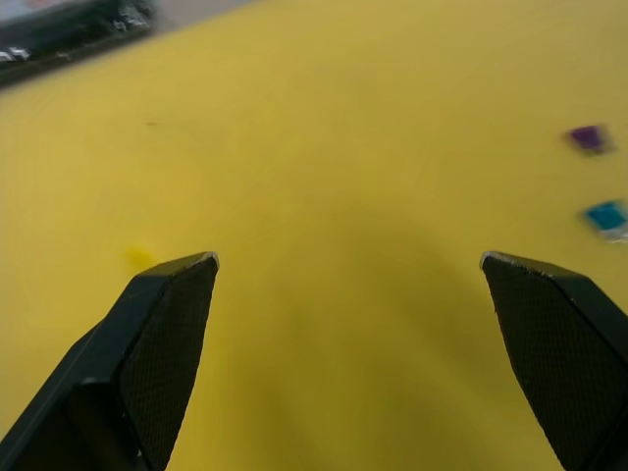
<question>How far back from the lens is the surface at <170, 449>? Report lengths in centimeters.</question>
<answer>7.1 cm or so.</answer>
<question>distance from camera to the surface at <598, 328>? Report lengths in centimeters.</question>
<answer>Approximately 6.2 cm.</answer>
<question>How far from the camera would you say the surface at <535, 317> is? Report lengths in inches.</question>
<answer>Estimated at 3.1 in.</answer>
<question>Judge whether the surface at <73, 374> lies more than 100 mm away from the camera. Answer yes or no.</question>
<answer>no</answer>
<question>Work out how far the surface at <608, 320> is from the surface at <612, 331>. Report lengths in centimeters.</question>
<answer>That's roughly 0.3 cm.</answer>
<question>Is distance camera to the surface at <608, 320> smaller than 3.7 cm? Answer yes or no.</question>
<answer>no</answer>
